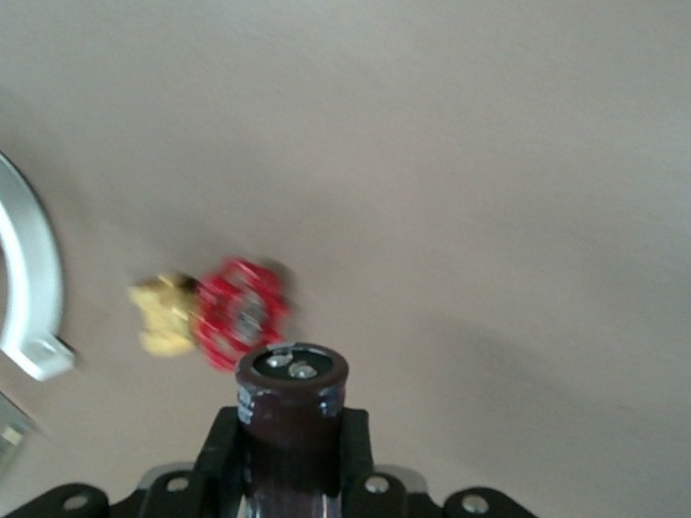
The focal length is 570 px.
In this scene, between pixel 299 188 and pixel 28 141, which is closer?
pixel 299 188

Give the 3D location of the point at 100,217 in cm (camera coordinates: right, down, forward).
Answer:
(-12.7, -2.2, 28.9)

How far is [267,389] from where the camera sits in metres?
0.141

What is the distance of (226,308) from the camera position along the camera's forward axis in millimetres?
237

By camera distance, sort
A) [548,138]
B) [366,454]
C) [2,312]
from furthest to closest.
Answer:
[2,312] > [548,138] > [366,454]

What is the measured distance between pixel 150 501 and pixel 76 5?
0.243 m

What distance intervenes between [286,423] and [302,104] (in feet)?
0.506

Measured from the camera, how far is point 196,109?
26.2cm

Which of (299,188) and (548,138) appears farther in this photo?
(299,188)

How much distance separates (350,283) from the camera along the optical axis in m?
0.267

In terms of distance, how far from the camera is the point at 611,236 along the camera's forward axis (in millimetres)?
235

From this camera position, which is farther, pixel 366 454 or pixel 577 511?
pixel 577 511

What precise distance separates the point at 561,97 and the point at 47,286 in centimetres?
26.7

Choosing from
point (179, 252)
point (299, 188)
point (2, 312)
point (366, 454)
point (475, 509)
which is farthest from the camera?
point (2, 312)

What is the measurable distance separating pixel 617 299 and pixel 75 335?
0.908 feet

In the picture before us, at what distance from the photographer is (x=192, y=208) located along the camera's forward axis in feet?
0.904

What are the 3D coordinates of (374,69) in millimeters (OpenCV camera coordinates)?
(12, -80, 239)

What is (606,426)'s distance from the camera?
257 mm

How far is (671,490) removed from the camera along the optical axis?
0.846 feet

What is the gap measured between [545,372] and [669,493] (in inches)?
3.06

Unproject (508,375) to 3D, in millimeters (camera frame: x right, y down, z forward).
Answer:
(74, 53, 261)

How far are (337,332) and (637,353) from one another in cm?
13.2

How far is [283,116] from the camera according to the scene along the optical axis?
0.830 feet
